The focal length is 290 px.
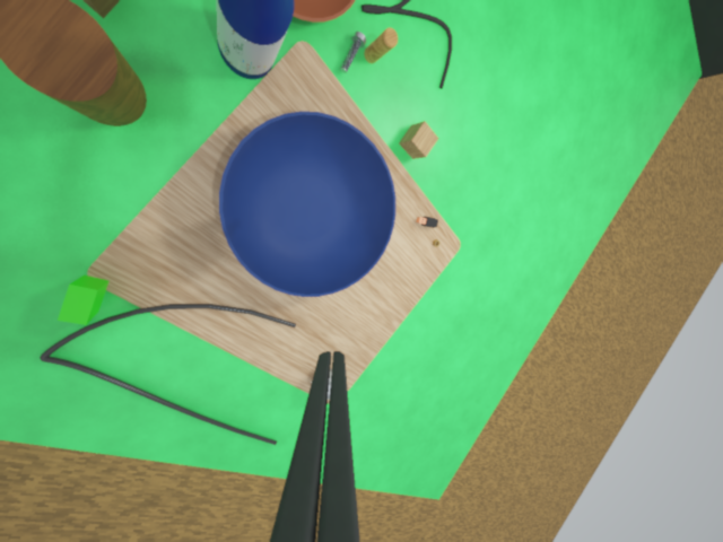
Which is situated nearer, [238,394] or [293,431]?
[238,394]

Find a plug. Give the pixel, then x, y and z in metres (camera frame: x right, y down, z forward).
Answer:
(427,221), at (0.093, -0.069, 0.405)

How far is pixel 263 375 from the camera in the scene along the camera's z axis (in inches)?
14.68

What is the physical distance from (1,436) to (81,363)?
0.093 m

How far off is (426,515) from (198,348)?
2.437 m

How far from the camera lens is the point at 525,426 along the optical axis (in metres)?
2.309

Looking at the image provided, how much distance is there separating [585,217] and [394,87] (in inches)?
19.34

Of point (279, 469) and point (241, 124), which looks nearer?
point (241, 124)

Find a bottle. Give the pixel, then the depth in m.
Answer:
(252, 34), 0.204 m

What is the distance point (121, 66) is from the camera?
0.630 feet

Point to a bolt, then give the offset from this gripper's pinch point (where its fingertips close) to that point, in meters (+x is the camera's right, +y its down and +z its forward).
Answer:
(354, 50), offset (0.003, -0.269, 0.203)

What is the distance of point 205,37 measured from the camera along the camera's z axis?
26.4 cm

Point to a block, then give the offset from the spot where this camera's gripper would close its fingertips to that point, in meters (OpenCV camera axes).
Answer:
(83, 299), offset (-0.228, -0.006, 0.140)

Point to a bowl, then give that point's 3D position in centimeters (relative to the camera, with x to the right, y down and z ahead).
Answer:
[307,203], at (-6.2, -7.8, 33.5)

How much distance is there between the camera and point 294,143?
300 mm

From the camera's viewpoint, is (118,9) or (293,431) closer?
(118,9)

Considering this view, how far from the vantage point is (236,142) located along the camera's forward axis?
293mm

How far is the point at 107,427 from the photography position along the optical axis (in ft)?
1.020

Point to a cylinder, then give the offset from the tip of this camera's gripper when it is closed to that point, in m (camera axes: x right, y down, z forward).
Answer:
(70, 60), offset (-0.166, -0.159, 0.067)

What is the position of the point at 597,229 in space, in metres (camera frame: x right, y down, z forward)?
(0.502, -0.088, 0.616)

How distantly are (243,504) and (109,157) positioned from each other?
1.653 metres

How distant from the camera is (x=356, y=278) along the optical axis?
13.27 inches

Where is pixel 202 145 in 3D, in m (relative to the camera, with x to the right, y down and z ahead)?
(-0.155, -0.123, 0.282)
